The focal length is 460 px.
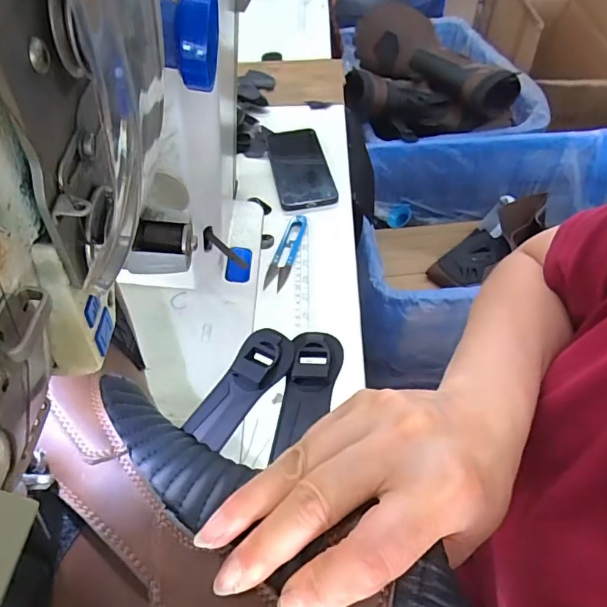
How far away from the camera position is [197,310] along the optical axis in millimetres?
490

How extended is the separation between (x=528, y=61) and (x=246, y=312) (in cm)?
140.1

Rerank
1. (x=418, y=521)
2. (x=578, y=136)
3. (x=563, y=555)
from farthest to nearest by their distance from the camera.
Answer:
(x=578, y=136) → (x=563, y=555) → (x=418, y=521)

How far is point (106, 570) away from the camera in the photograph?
206mm

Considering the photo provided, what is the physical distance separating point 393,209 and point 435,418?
99.2cm

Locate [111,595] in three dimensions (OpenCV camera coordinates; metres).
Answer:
(-0.083, 0.127, 0.203)

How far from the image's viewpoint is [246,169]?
0.660 meters

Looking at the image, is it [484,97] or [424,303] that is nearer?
[424,303]

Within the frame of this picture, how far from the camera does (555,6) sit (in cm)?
216.3

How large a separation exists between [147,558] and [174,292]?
0.334 metres

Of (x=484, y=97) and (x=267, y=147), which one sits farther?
(x=484, y=97)

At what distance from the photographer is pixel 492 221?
110.5 cm

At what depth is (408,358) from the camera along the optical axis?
813 mm

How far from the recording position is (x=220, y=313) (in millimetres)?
494

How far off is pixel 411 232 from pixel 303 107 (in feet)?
1.468

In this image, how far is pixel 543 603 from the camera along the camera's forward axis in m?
0.221

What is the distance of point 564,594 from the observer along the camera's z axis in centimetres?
21.5

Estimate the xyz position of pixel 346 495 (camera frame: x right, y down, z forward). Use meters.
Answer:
(0.016, 0.071, 0.172)

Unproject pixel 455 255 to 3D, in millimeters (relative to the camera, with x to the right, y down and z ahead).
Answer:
(350, -113, 1047)

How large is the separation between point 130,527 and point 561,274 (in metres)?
0.314

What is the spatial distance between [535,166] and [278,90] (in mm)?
638

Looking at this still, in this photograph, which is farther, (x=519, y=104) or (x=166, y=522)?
(x=519, y=104)

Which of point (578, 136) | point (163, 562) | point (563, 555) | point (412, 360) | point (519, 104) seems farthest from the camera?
point (519, 104)
